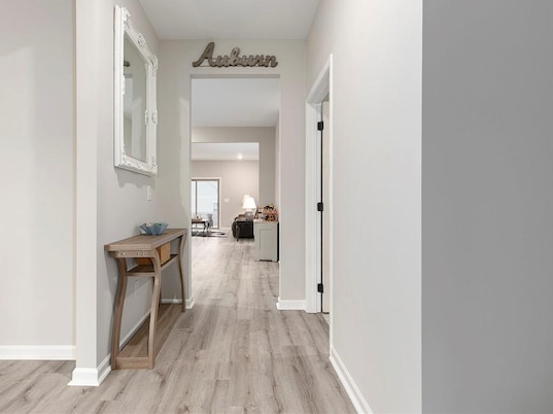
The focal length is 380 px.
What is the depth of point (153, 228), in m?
2.850
